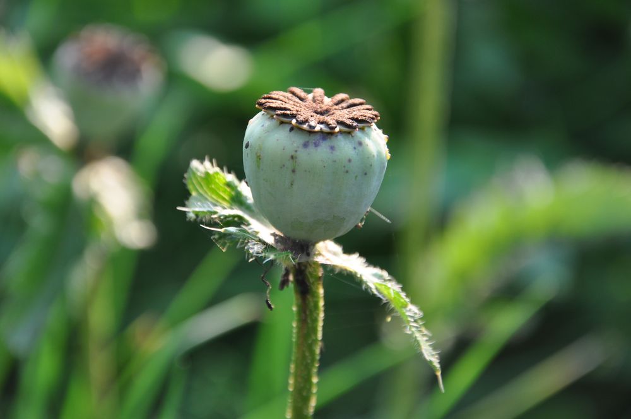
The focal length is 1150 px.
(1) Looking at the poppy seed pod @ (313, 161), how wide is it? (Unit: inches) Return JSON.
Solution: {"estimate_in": 1.5}
